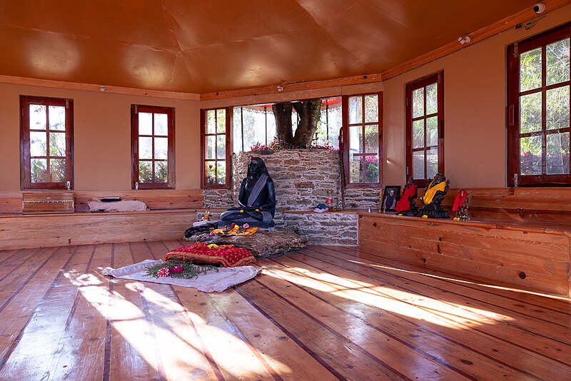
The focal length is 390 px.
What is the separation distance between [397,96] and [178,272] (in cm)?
489

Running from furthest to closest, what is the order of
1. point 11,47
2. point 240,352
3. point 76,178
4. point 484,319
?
1. point 76,178
2. point 11,47
3. point 484,319
4. point 240,352

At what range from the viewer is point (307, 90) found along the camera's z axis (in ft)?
26.7

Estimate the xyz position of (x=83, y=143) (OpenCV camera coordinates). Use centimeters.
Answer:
(-414, -96, 800)

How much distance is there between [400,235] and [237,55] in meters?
4.34

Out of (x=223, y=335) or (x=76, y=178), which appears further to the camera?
(x=76, y=178)

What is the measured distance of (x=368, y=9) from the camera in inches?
223

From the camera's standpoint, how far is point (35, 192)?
24.6 ft

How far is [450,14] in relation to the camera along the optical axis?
17.3 feet

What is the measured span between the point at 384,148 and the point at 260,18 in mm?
3214

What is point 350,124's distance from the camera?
304 inches

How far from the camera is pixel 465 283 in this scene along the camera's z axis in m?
4.43

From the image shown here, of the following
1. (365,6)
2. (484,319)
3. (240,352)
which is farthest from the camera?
(365,6)

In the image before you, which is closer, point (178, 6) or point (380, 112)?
point (178, 6)

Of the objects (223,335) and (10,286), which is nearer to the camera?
(223,335)

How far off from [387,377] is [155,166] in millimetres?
7459

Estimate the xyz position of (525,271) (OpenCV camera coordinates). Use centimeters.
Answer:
(261, 88, 425)

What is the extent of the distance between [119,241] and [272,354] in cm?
604

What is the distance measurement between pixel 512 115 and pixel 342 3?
2.80 m

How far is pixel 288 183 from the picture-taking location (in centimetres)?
790

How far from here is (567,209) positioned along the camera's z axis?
4359mm

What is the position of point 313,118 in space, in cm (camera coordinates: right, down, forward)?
(66, -171, 921)

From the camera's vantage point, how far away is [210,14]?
6129 millimetres
